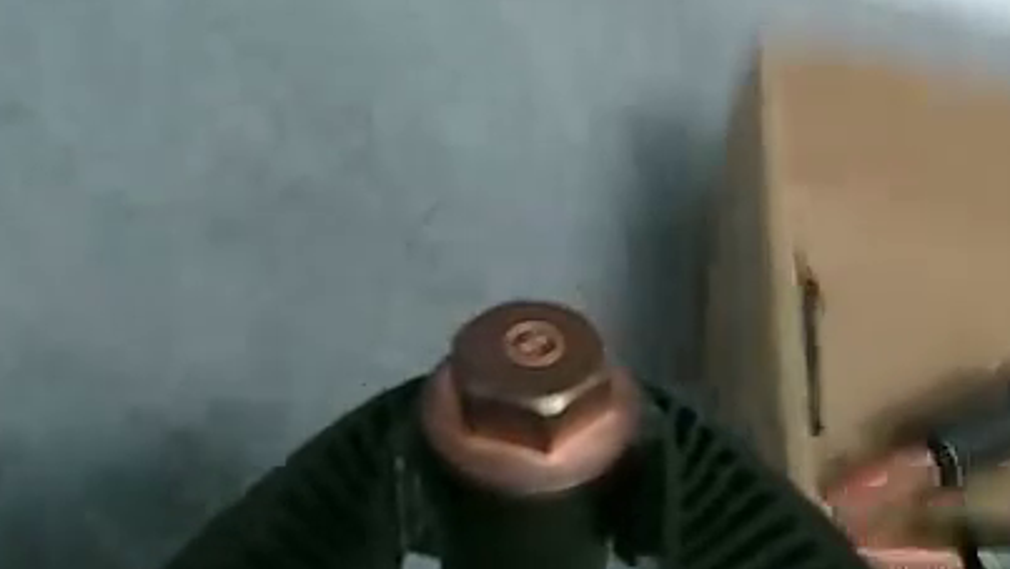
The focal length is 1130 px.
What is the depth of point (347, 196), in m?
0.308
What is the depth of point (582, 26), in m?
0.411
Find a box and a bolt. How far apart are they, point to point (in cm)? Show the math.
Box: pixel (971, 224), depth ≈ 32.5 cm
Bolt: pixel (530, 372), depth ≈ 11.1 cm
Difference in the image plane ≈ 11.5 cm
Depth difference = 32.5 - 11.1 = 21.4 cm
Distance = √(difference in the image plane² + depth difference²) = √(11.5² + 21.4²) = 24.3 cm
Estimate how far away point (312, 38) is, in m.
0.368
